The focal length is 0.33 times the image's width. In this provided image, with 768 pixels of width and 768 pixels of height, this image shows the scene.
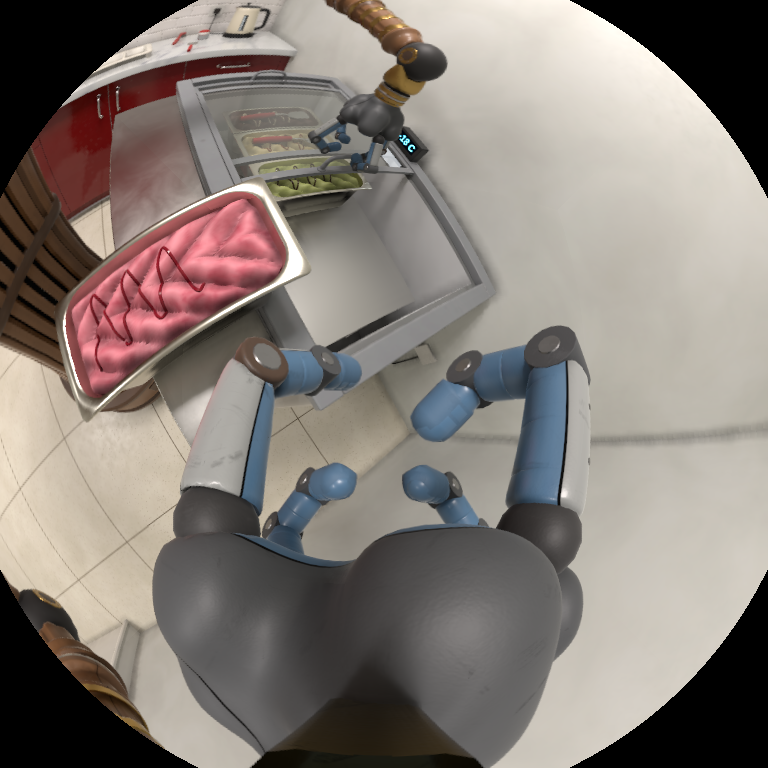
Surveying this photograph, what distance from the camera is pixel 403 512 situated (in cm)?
91.3

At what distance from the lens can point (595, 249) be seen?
0.418 metres

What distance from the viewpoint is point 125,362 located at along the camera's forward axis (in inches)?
6.87

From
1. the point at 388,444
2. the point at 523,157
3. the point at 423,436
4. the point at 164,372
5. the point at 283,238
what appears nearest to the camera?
the point at 423,436

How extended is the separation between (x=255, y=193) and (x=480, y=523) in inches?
15.65

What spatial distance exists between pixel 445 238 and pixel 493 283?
0.659ft

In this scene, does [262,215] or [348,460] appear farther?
[348,460]

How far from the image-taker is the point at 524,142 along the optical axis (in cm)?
37.0

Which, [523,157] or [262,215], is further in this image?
[523,157]

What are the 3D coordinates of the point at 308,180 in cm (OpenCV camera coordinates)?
(-19.8, -53.3, 50.5)

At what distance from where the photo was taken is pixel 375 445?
1.417 metres

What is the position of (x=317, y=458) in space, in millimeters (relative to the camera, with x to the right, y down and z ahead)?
(-336, 376, 1231)

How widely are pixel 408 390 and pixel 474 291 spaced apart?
2.530 feet

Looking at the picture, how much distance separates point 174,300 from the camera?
7.77 inches

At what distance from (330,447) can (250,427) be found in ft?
4.180

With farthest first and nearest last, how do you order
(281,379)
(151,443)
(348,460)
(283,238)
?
(348,460)
(151,443)
(283,238)
(281,379)

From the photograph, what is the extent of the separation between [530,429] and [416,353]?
42.91 inches

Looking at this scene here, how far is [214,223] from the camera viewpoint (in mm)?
214

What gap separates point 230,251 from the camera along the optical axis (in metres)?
0.226

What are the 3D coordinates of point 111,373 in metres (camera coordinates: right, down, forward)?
(-0.306, -0.012, 0.171)

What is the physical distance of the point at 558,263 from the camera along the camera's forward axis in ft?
1.693

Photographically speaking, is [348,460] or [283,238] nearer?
[283,238]

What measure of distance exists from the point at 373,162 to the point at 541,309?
22.91 inches
